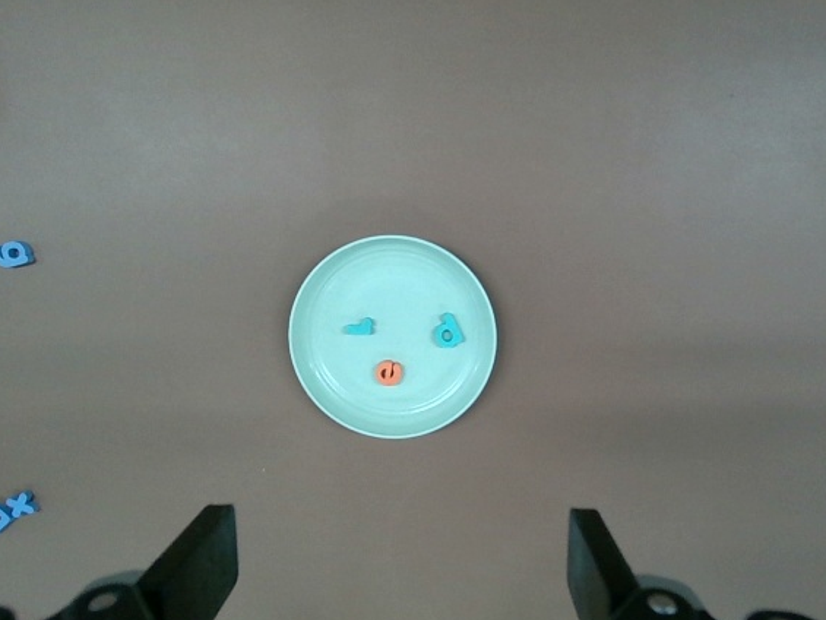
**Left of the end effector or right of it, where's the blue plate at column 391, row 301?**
It's left for the blue plate.

